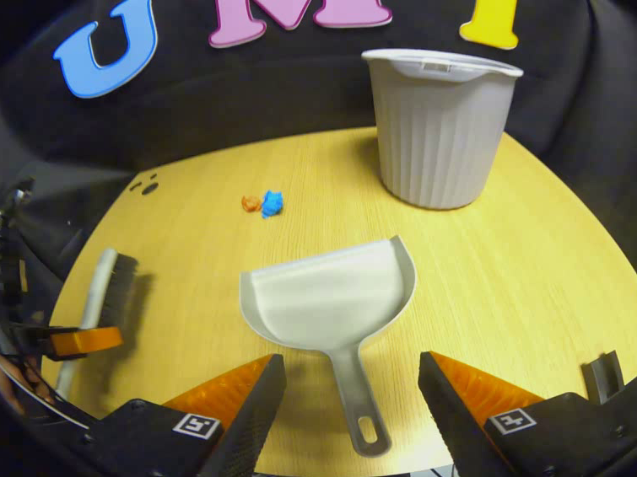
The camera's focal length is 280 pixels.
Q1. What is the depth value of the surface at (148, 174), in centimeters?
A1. It's about 70.3 centimeters away.

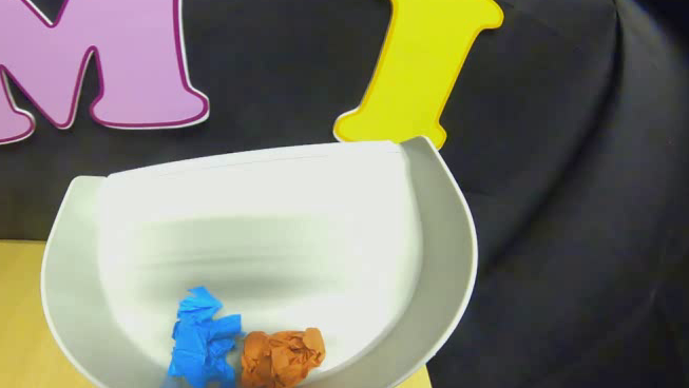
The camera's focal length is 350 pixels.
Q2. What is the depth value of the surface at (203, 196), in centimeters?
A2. It's about 17.4 centimeters away.

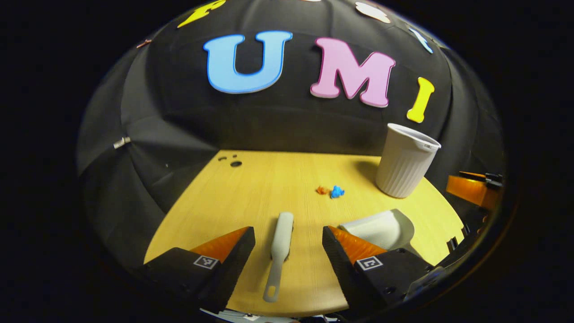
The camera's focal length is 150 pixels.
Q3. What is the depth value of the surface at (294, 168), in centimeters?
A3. It's about 56.9 centimeters away.

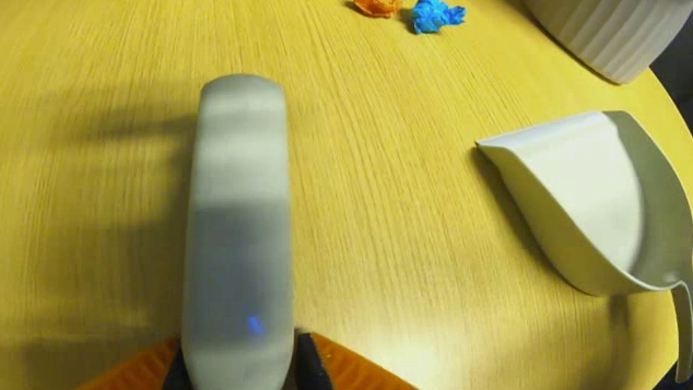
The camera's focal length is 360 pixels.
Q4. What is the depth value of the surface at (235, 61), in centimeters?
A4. It's about 20.4 centimeters away.

